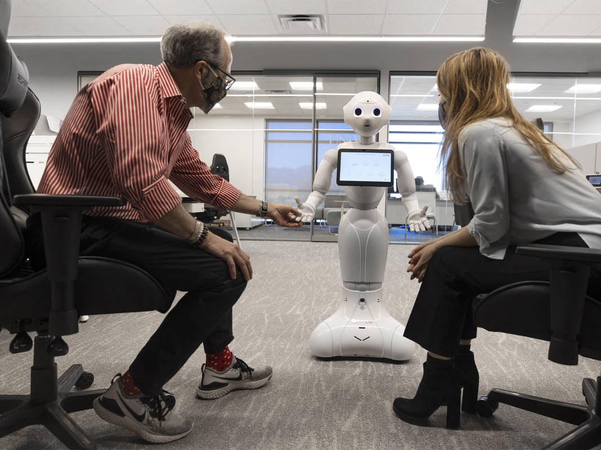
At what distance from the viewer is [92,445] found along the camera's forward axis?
1.13m

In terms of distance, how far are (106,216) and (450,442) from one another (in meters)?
1.13

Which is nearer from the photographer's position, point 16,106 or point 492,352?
point 16,106

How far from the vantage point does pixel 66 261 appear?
0.95 m

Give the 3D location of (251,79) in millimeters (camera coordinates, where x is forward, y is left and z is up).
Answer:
(6934, 762, 2279)

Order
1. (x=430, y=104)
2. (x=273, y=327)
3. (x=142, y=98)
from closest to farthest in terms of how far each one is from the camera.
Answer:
(x=142, y=98) → (x=273, y=327) → (x=430, y=104)

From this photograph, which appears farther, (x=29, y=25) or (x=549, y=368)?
(x=29, y=25)

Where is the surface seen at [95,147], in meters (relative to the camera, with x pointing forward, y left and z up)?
(1.14, 0.52, 0.20)

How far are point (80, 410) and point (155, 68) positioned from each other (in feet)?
3.41

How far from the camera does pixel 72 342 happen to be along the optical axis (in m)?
2.11

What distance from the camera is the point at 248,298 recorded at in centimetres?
313

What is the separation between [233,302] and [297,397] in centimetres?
53

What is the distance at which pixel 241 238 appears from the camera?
7.11 metres

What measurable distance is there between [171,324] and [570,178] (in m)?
1.11

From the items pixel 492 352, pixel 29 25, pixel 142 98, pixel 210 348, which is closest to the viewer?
pixel 142 98

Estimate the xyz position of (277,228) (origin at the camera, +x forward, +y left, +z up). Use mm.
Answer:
(8943, 463, -63)

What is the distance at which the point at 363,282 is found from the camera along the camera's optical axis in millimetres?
2118

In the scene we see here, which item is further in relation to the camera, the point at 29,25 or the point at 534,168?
the point at 29,25

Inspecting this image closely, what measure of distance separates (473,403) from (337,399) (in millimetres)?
454

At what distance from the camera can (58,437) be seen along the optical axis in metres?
1.14

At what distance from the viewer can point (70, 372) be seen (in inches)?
58.6

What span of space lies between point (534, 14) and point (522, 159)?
5.19 metres

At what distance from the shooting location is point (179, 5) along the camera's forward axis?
5.27 metres
